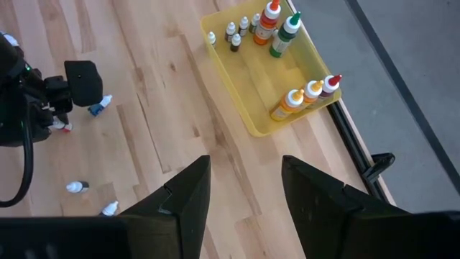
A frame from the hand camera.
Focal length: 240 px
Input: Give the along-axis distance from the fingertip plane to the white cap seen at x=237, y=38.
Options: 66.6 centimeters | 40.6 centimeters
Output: 40.6 centimeters
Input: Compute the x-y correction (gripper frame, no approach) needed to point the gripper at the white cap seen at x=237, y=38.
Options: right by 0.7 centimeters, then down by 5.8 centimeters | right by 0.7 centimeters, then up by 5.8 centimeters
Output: right by 0.7 centimeters, then up by 5.8 centimeters
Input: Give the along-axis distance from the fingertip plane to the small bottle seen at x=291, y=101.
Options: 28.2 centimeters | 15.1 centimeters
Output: 28.2 centimeters
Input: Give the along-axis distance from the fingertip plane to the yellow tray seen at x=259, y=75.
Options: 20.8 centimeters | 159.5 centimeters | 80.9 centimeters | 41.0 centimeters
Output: 41.0 centimeters
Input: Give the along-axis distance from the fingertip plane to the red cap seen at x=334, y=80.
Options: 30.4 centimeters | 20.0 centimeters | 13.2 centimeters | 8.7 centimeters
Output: 30.4 centimeters
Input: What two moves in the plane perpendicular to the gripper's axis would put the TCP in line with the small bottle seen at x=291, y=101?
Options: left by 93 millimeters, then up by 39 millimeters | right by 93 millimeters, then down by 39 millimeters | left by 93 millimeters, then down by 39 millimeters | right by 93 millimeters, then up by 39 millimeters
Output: right by 93 millimeters, then down by 39 millimeters
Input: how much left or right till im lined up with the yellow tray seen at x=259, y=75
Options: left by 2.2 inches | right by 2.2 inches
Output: right by 2.2 inches
